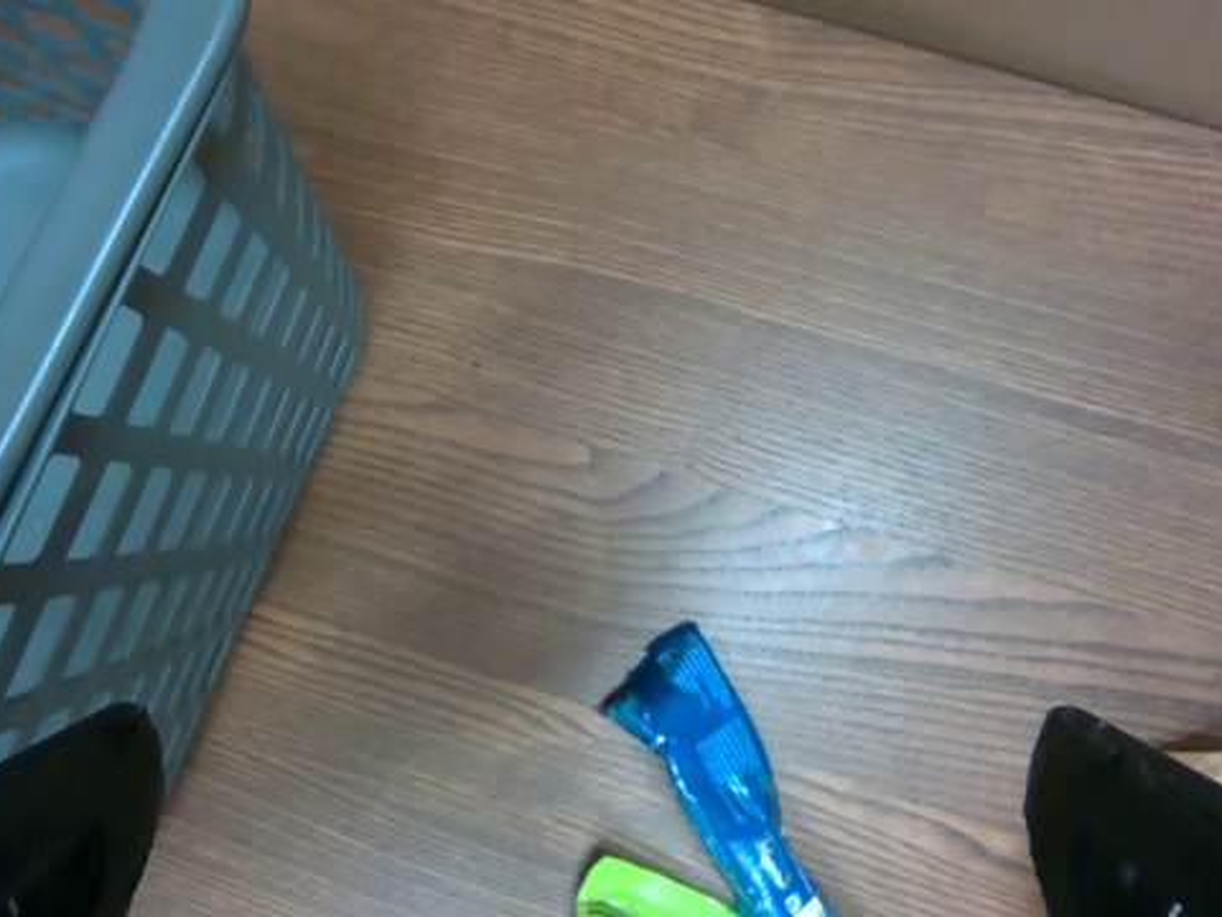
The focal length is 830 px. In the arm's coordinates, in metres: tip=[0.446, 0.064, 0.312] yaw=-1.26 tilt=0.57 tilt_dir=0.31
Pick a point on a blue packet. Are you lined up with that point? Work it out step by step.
Blue packet: pixel (675, 709)
Going straight down, the gripper lands at: (575, 605)
Error right in the image ≈ 0.046 m
Error up in the image ≈ -0.046 m
Image right, in the arm's axes = (cos(yaw), sin(yaw)) = (cos(-1.26), sin(-1.26)) = (0.306, -0.952)
Image up, in the arm's axes = (-sin(yaw), cos(yaw)) = (0.952, 0.306)
Move = error right × image right + error up × image up = 0.046 × (0.306, -0.952) + (-0.046) × (0.952, 0.306) = (-0.030, -0.058) m
Target = tip + move = (0.446, 0.064) + (-0.030, -0.058) = (0.416, 0.006) m
Distance to move = √((-0.030)² + (-0.058)²) = 0.065 m
Lined up (within 0.02 m)? 0.065 ≥ 0.02, so no
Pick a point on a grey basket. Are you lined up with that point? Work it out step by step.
Grey basket: pixel (64, 309)
Going straight down, the gripper lands at: (575, 605)
Error right in the image ≈ -0.090 m
Error up in the image ≈ 0.064 m
Image right, in the arm's axes = (cos(yaw), sin(yaw)) = (cos(-1.26), sin(-1.26)) = (0.306, -0.952)
Image up, in the arm's axes = (-sin(yaw), cos(yaw)) = (0.952, 0.306)
Move = error right × image right + error up × image up = -0.090 × (0.306, -0.952) + 0.064 × (0.952, 0.306) = (0.033, 0.105) m
Target = tip + move = (0.446, 0.064) + (0.033, 0.105) = (0.479, 0.169) m
Distance to move = √(0.033² + 0.105²) = 0.110 m
Lined up (within 0.02 m)? 0.110 ≥ 0.02, so no
